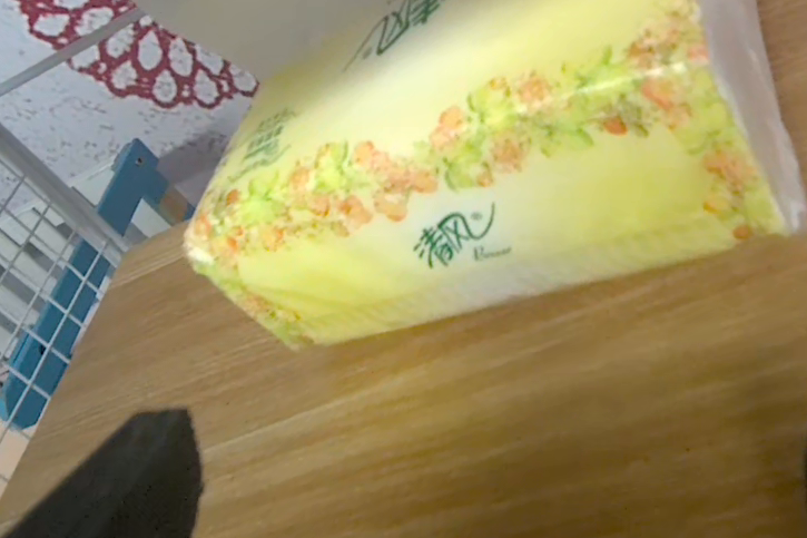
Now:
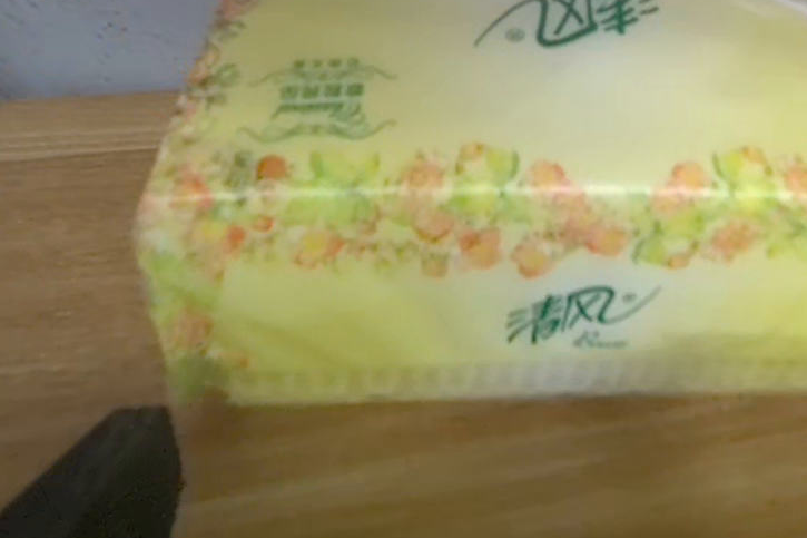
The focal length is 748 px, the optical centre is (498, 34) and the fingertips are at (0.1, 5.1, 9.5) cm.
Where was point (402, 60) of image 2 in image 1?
[306, 100]
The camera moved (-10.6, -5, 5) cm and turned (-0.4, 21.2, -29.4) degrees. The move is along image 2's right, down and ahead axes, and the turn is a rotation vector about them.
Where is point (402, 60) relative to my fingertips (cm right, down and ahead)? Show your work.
Same point in image 1: (306, 100)
Lens distortion: small
With the camera's turn undone = (306, 100) rotated by (0.4, -21.2, 29.4) degrees = (-32, -95)
Shift in x = -32 - 402 = -434 px
Pixels from centre = -32 - 498 = -530 px
Depth = (focal length · move right - pixels from centre · move ahead) / shift = (748 · (-10.6) - (-530) · 5) / (-434) = (-7928.8 - (-2650)) / (-434) = -5278.8 / (-434) = 12.2 cm
Right of the camera = (x - centre x) · depth / focal length = (402 - 498) · 12.2 / 748 = -1.6 cm
Down from the camera = (y - centre y) · depth / focal length = (60 - 34) · 12.2 / 748 = 0.4 cm
Offset = (right, down, depth) - fingertips = (-1.6, 0.4, 12.2) - (0.1, 5.1, 9.5) = (-1.7, -4.7, 2.7) cm
Between the fingers? no
